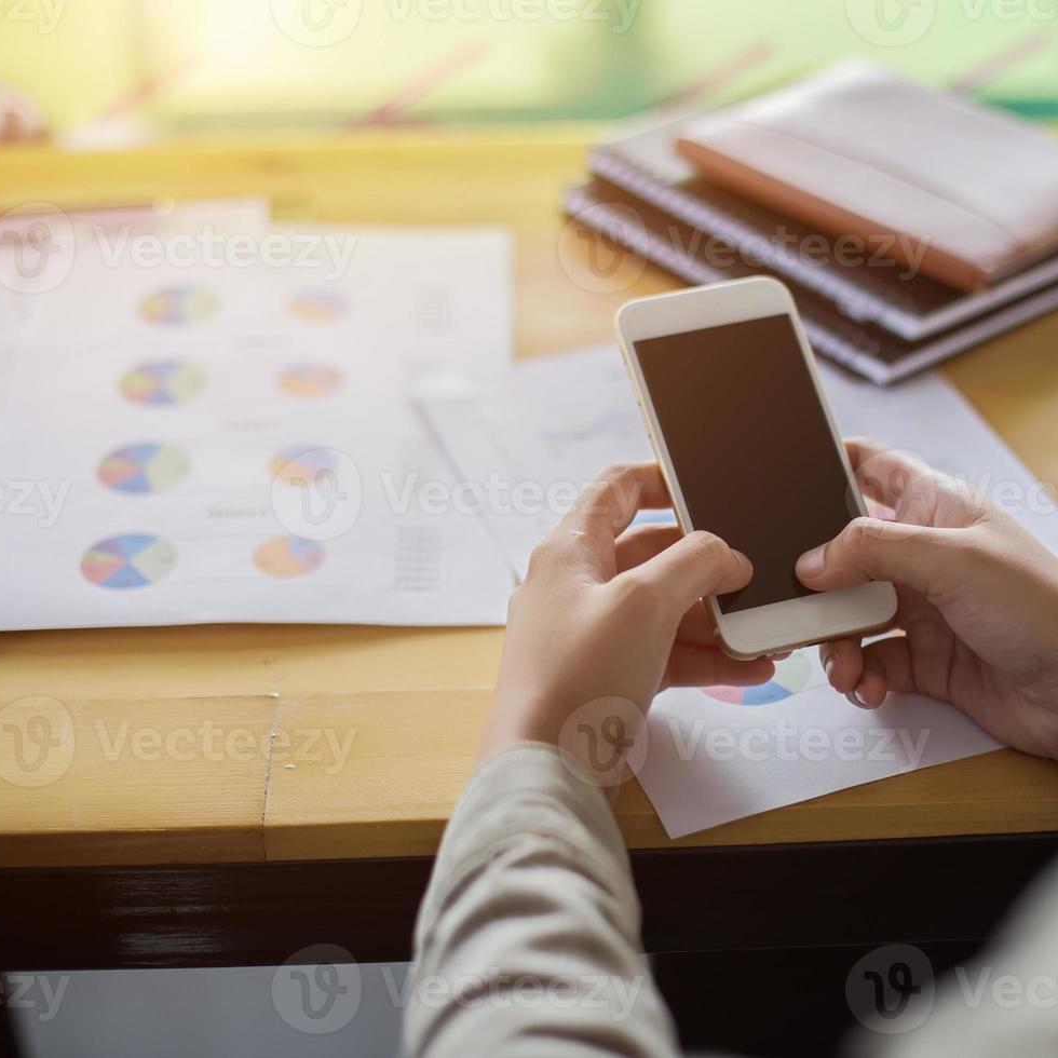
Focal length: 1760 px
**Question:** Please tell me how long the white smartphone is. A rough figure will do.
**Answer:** About 0.14 m.

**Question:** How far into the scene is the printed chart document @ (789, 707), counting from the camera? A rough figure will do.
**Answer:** About 0.63 m.

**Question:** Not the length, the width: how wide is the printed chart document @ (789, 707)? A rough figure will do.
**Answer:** About 0.19 m.

